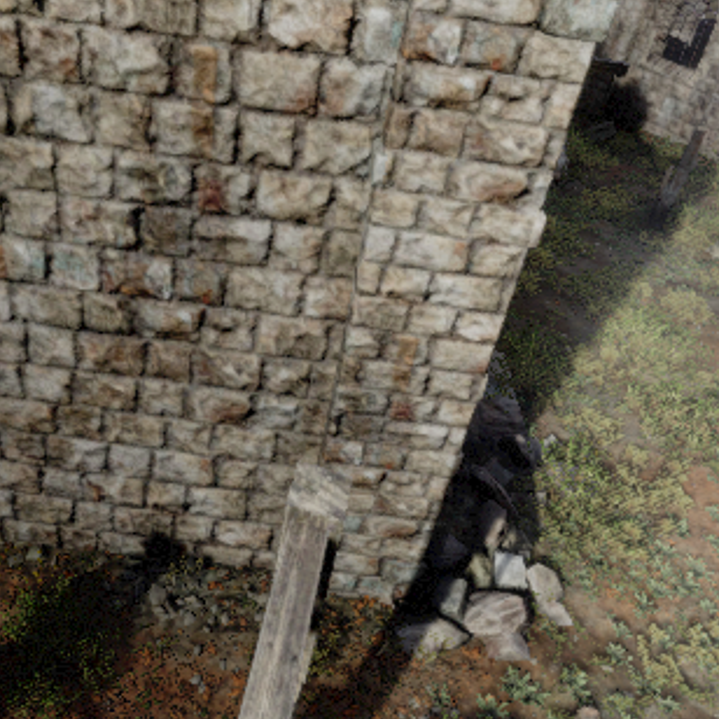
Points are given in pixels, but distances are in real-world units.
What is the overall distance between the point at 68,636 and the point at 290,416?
3.16 meters

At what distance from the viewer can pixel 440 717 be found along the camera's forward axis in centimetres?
800

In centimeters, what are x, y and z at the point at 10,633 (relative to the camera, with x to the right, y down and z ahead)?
(-367, 283, 777)

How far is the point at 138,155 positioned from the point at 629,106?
2294 cm

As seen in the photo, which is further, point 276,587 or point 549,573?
point 549,573

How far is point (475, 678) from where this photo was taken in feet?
27.5

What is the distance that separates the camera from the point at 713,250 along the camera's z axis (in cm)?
1729

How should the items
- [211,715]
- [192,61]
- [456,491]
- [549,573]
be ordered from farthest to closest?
1. [456,491]
2. [549,573]
3. [211,715]
4. [192,61]

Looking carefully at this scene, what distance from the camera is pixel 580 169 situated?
20408mm

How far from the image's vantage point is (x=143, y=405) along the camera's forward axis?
7.42 m

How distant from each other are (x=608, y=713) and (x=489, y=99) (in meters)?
6.44

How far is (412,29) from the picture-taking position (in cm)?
499

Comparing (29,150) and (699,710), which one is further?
(699,710)

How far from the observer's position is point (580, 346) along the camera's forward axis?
1321 cm

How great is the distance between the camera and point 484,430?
442 inches

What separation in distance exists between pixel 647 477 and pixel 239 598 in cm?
601

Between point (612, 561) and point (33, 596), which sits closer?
point (33, 596)

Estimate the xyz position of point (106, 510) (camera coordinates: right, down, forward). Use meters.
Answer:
(-2.88, 1.67, 8.36)

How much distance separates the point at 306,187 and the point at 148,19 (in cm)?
177

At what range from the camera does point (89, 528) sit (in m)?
8.55

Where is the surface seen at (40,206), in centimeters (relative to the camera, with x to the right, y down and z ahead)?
(-272, -130, 600)

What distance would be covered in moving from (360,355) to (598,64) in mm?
7682

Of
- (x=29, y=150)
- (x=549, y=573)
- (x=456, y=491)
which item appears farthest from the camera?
(x=456, y=491)
